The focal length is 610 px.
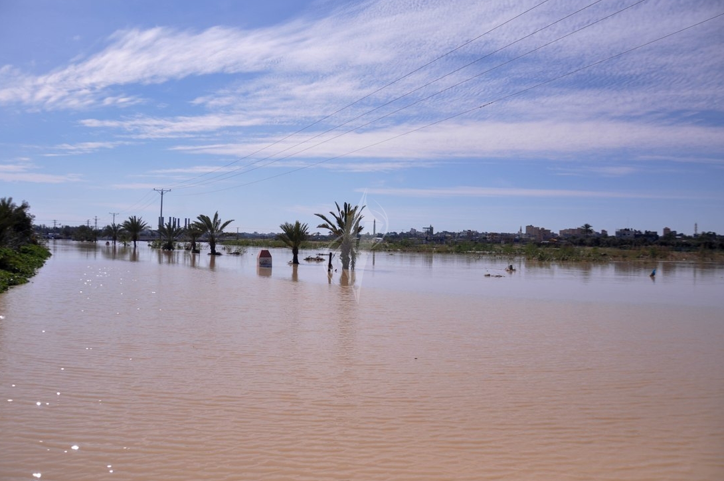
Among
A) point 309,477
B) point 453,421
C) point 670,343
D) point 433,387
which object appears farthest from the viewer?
point 670,343

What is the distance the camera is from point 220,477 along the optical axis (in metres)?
4.71

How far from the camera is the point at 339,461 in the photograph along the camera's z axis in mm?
5171

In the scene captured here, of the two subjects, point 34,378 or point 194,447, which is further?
point 34,378

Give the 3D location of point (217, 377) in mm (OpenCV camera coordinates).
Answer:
(-1857, 1756, 7822)

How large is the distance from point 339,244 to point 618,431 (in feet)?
92.6

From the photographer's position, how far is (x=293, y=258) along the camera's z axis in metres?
37.5

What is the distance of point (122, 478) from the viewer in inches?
182

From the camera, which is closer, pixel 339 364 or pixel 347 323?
pixel 339 364

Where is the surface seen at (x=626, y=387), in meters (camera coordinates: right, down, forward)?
(3.47, 1.93, 8.05)

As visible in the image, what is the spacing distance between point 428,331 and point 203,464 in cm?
749

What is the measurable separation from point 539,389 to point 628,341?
475 cm

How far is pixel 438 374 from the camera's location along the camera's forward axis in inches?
332

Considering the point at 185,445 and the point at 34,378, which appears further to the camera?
the point at 34,378

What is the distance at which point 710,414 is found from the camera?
7.03m

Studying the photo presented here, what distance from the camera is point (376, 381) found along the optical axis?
314 inches

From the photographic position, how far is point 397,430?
19.7 ft

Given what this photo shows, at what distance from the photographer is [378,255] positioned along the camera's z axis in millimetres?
64887

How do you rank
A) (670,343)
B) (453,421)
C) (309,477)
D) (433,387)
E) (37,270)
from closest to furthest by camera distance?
1. (309,477)
2. (453,421)
3. (433,387)
4. (670,343)
5. (37,270)

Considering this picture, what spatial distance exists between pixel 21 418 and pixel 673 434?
21.2 feet

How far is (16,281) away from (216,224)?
2961 cm

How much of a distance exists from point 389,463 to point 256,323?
7.52 m

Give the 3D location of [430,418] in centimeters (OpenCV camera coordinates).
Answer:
(72, 188, 643)
